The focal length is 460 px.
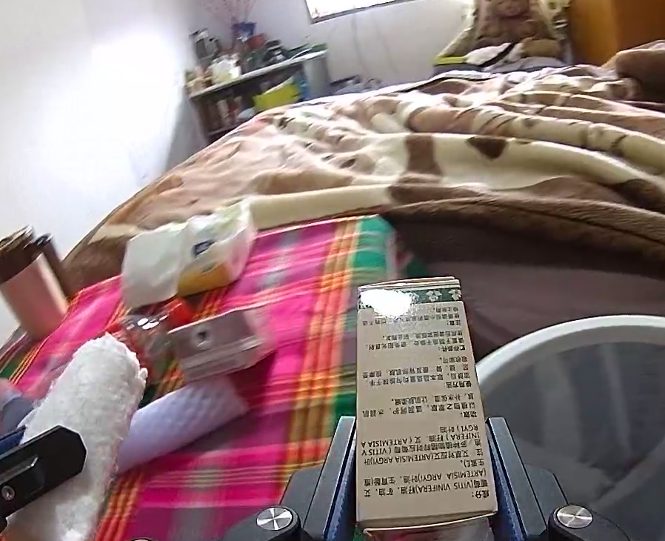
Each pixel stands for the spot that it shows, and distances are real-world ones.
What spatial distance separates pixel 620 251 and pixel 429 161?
405mm

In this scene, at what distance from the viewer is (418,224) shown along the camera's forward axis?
51.6 centimetres

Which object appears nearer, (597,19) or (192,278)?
(192,278)

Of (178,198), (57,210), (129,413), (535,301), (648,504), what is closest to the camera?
(129,413)

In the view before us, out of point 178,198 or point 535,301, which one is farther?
point 178,198

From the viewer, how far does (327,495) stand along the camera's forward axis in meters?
0.083

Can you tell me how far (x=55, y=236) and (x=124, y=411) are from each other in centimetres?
164.3

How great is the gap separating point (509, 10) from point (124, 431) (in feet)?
8.391

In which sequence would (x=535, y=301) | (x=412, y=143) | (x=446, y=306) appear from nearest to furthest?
(x=446, y=306) < (x=535, y=301) < (x=412, y=143)

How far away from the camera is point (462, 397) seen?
0.318ft

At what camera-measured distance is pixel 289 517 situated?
0.247 ft

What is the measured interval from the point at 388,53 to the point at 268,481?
2630 mm

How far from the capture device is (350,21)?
7.884 ft

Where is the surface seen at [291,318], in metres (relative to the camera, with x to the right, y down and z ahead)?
(-0.033, 0.038, 0.366)

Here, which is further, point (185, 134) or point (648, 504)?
point (185, 134)

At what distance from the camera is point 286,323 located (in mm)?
361

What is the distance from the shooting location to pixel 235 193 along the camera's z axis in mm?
909

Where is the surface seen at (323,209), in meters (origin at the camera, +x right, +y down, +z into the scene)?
(-0.015, -0.090, 0.671)

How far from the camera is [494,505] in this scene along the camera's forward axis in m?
0.077

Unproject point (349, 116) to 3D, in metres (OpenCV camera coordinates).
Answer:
(0.039, -0.455, 1.304)

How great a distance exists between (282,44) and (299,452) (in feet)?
8.916

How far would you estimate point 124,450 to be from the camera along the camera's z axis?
260 mm

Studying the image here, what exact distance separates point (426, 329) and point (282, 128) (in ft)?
4.677
